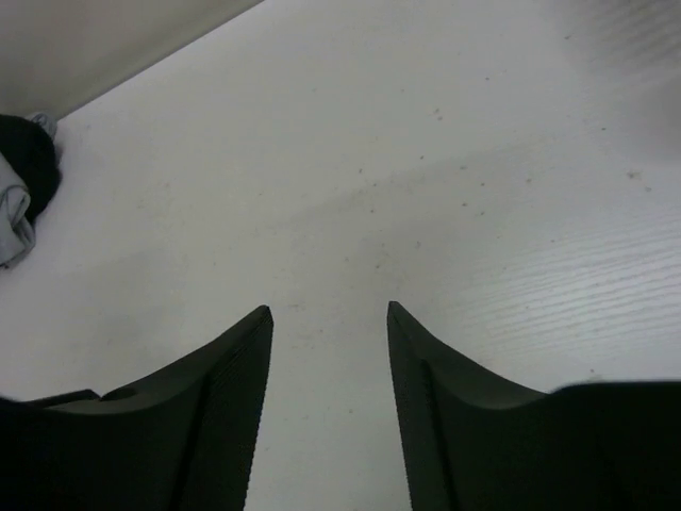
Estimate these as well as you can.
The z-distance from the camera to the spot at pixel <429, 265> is 30 cm.
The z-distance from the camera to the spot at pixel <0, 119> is 58 cm.
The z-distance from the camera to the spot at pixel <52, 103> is 63 cm.
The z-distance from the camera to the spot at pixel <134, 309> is 42 cm.
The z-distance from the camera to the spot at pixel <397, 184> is 33 cm.
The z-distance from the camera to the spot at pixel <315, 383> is 31 cm.
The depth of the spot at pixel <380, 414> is 29 cm.
